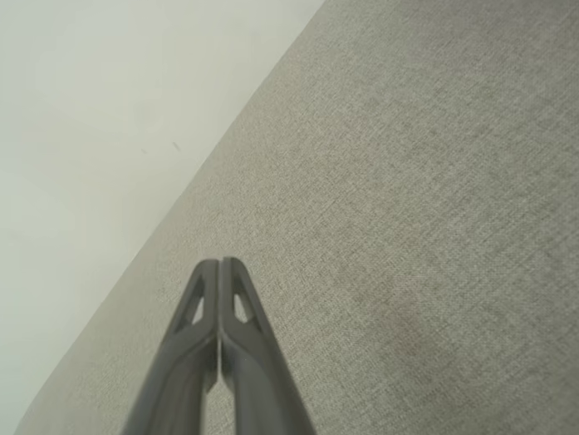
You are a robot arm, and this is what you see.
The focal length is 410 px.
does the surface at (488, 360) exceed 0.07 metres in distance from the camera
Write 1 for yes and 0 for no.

1

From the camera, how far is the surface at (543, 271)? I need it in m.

0.155 metres

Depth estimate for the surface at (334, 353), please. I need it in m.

0.197 metres

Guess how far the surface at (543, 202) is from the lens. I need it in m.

0.168 metres

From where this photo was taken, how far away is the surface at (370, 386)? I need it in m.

0.176 metres

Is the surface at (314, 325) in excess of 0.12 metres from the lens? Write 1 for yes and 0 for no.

1

